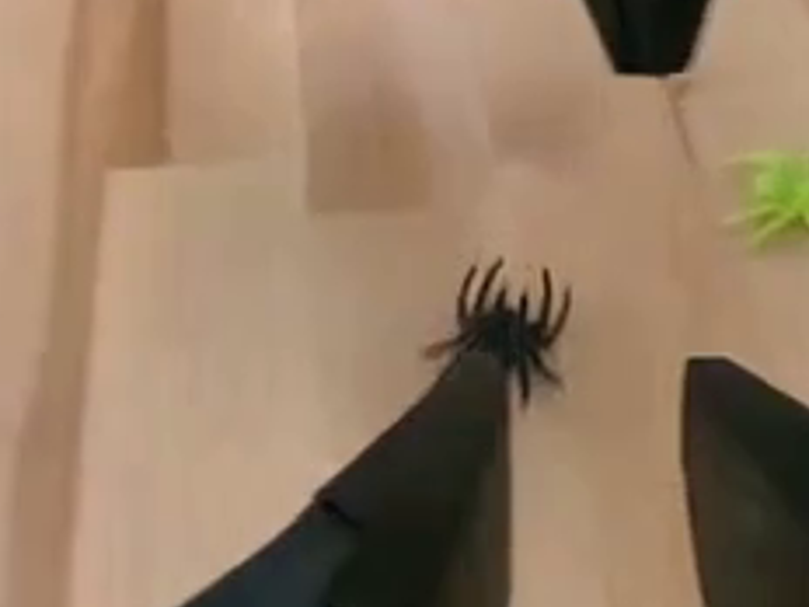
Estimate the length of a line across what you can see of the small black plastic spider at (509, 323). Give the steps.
Physical size ≈ 2.2 cm
Edge pixels: (457, 297), (554, 346)
Apparent size = √((554 − 457)² + (346 − 297)²) = 109 px
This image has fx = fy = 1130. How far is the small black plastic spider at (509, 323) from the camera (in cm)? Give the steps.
Depth = focal length × physical size / apparent size = 1130 × 2.2 / 109 = 22.8 cm
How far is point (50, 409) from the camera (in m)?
0.211
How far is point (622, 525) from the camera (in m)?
0.200
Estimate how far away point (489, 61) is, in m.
0.283
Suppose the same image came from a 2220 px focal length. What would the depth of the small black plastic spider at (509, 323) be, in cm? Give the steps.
Depth = focal length × physical size / apparent size = 2220 × 2.2 / 109 = 44.8 cm
